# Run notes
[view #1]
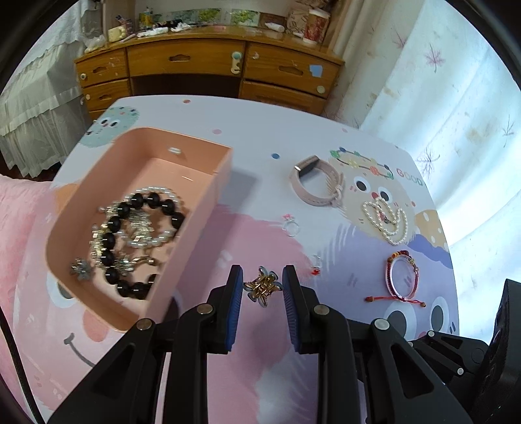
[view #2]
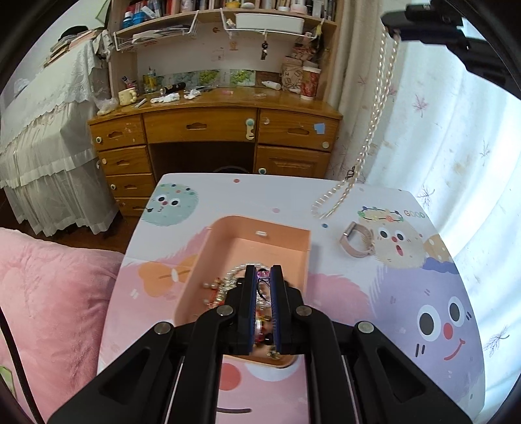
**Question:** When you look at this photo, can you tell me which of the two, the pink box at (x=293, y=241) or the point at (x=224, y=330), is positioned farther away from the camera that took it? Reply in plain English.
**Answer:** The pink box at (x=293, y=241) is further away.

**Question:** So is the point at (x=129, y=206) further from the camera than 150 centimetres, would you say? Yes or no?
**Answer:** no

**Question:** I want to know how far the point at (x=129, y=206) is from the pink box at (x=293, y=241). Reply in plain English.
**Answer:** They're about 110.4 centimetres apart.

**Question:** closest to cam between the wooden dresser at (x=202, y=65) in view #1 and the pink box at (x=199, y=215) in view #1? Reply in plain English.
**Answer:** The pink box is nearer the lens.

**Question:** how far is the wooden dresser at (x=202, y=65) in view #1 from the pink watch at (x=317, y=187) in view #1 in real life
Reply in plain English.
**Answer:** Just about 67.2 centimetres.

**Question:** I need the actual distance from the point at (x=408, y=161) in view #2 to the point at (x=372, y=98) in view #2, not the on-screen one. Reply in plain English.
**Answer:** I'd say 24.1 centimetres.

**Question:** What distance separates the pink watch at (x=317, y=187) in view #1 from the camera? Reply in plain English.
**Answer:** Somewhere near 23.5 centimetres.

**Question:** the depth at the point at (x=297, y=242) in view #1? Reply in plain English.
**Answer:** About 19.5 centimetres.

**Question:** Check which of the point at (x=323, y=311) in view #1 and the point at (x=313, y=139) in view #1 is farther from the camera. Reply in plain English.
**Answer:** The point at (x=313, y=139) in view #1 is more distant.

